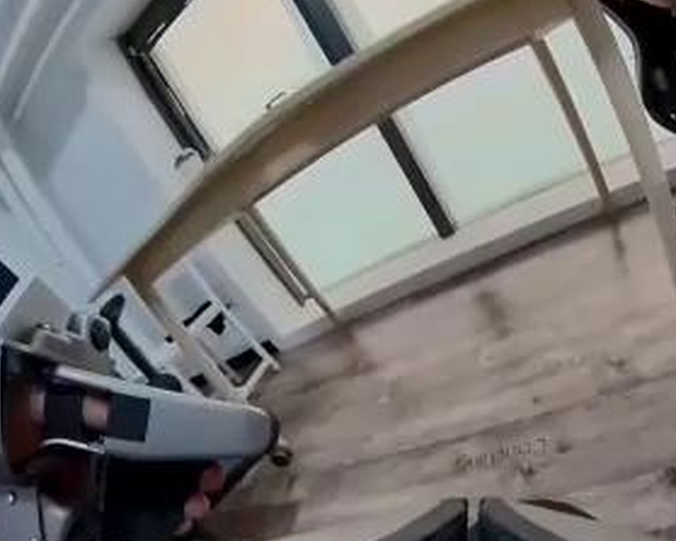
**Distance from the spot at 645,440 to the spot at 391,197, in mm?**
I get 1470 millimetres.

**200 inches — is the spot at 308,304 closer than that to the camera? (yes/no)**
yes

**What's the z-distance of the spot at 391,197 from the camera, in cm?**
172.5 centimetres, roughly.

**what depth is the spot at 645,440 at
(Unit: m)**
0.421 metres or so.

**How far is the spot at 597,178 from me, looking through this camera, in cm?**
104.1 centimetres, roughly.

